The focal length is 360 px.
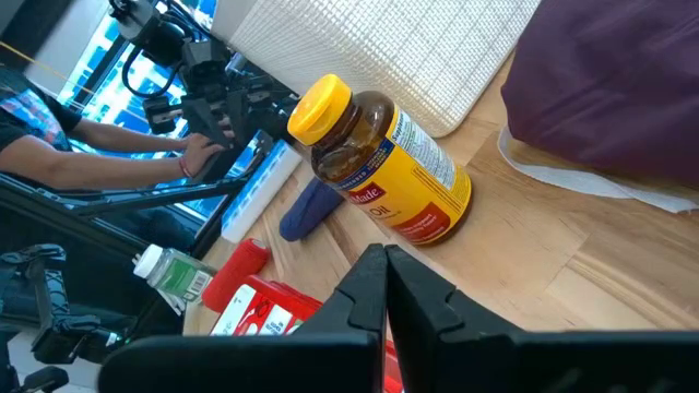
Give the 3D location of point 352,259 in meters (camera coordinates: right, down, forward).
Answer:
(-0.004, 0.059, 0.342)

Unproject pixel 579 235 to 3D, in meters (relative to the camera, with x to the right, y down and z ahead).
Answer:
(0.124, 0.021, 0.196)

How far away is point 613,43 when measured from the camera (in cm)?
18.6

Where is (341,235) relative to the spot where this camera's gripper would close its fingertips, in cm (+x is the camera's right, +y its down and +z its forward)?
(-2.6, 2.1, 27.0)

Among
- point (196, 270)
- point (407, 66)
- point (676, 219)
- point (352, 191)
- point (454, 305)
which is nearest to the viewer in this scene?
point (454, 305)

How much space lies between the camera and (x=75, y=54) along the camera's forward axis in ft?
9.17

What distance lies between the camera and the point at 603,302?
0.17 m

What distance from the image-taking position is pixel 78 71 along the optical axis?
2.73m

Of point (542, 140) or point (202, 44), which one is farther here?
point (202, 44)

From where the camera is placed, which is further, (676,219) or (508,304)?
(508,304)

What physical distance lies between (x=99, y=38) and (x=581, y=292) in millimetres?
3519

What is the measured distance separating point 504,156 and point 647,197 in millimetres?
98

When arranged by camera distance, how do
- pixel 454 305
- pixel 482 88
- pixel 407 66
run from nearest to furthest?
pixel 454 305
pixel 407 66
pixel 482 88

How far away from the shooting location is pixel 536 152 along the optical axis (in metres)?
0.24

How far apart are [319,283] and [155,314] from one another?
58.6 cm

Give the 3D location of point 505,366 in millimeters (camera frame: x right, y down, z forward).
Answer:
(16, 18, 38)

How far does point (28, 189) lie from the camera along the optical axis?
59.7 cm

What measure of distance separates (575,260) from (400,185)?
4.22 inches

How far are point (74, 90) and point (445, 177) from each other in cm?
348.8

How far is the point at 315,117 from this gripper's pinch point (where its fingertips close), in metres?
0.13

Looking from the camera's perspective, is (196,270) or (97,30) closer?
(196,270)

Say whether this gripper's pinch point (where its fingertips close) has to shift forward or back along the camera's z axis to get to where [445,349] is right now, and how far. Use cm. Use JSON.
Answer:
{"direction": "back", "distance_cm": 5.3}

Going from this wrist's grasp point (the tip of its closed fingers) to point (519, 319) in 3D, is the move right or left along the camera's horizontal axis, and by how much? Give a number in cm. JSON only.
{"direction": "right", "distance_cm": 8.0}

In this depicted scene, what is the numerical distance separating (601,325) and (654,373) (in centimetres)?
16.1

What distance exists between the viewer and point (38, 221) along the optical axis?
615 mm

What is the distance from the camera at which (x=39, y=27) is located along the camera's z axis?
8.807ft

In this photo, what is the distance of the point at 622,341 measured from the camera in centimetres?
3.5
